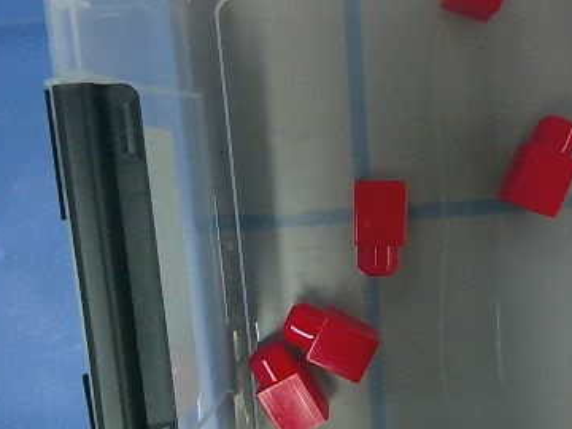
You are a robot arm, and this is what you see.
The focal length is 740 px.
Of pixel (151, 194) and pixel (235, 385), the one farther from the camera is pixel (235, 385).
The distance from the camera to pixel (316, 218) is 46.4 centimetres.
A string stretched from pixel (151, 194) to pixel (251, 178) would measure 15.7 centimetres.
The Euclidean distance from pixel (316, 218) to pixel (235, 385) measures 12.1 centimetres.
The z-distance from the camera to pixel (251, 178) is 46.5 centimetres.
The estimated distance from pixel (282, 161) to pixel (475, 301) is 15.2 centimetres.
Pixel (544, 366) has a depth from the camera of 46.3 centimetres.
